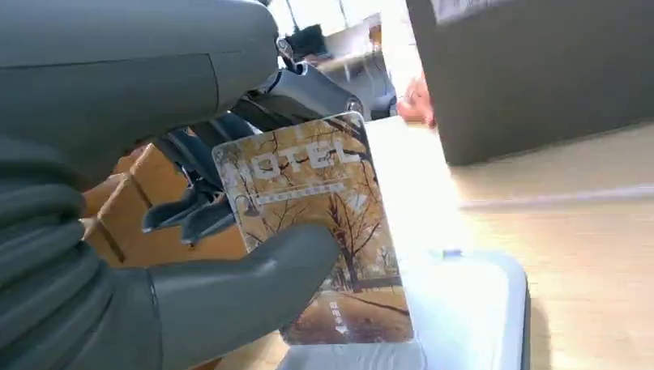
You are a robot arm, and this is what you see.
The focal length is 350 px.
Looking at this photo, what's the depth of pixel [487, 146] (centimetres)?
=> 25.1 centimetres.
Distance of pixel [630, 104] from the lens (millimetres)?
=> 224 millimetres.
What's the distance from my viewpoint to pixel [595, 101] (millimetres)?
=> 225 millimetres.
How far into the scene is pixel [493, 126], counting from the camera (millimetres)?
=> 242 millimetres.
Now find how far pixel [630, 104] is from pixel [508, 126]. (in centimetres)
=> 7.5 centimetres.
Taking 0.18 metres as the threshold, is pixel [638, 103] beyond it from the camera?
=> Yes.
